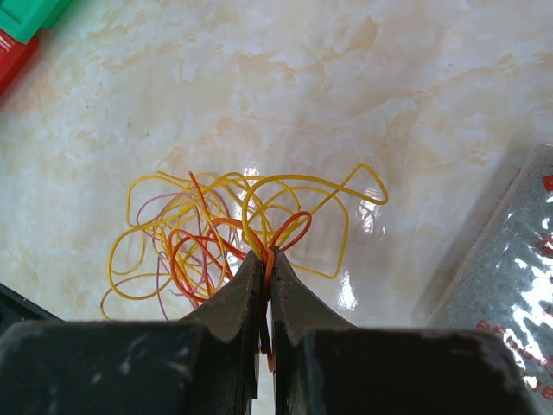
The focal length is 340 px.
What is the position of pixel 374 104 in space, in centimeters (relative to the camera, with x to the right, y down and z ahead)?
(5.9, -6.4, 20.4)

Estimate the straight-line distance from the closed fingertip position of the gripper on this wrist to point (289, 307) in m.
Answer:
0.064

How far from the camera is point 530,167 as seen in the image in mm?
149

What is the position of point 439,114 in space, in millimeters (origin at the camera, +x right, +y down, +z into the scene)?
(92, -54, 189)

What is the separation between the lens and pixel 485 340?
0.111ft

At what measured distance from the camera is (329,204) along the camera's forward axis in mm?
215

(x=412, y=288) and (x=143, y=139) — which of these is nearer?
(x=412, y=288)

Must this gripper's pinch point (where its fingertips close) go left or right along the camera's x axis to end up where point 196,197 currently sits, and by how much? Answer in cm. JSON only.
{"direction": "left", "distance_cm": 5.7}

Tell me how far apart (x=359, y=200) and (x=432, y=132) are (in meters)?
0.056

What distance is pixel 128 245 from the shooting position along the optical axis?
28.8 centimetres

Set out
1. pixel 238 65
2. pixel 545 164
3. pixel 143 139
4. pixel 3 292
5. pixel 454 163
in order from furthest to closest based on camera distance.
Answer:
pixel 3 292 > pixel 143 139 > pixel 238 65 > pixel 454 163 > pixel 545 164

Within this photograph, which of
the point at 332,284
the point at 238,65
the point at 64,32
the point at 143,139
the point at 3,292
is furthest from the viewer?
the point at 3,292

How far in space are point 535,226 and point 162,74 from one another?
10.61 inches

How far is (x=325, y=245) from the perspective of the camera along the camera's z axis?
0.709 feet

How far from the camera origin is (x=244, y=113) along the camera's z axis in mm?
241

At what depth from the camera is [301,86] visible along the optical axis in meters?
0.224

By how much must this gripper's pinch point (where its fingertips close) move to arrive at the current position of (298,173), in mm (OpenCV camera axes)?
(18, -45, 75)

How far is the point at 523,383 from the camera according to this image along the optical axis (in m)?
0.032

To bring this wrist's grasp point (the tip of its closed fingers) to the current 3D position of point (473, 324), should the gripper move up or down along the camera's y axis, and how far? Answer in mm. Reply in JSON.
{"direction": "down", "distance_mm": 34}

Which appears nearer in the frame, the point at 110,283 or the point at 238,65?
the point at 238,65

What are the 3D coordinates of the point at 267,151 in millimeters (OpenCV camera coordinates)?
(-6, -40, 233)

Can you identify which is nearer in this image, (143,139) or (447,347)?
(447,347)

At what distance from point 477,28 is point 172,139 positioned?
215 millimetres

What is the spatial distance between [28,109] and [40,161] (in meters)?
0.059

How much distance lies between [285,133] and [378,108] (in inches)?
2.41

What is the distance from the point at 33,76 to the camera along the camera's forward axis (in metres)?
0.346

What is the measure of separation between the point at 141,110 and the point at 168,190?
7.5 centimetres
